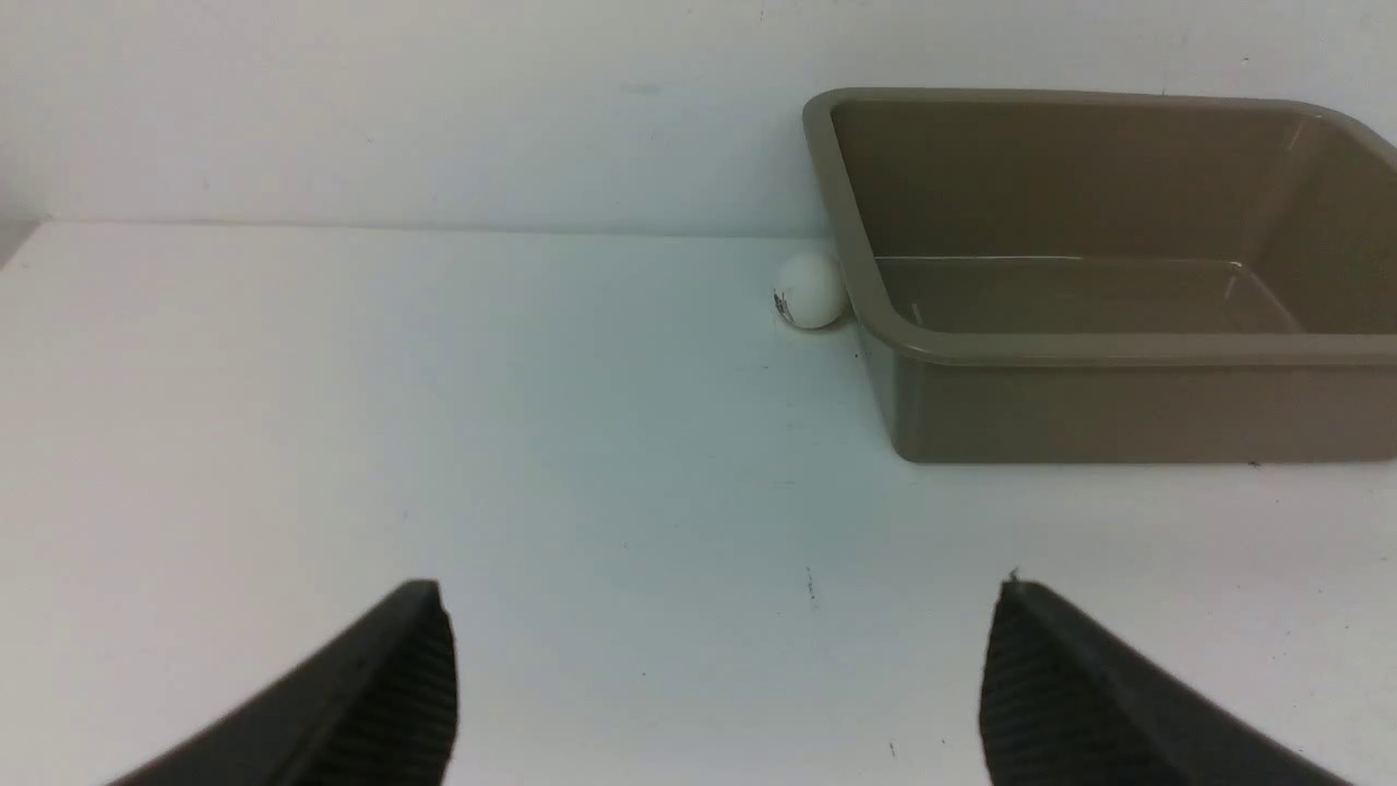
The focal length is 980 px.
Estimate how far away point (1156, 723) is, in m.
0.084
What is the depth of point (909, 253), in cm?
57.6
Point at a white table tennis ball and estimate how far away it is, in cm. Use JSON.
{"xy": [812, 298], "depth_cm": 50.6}
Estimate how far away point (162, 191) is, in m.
0.554
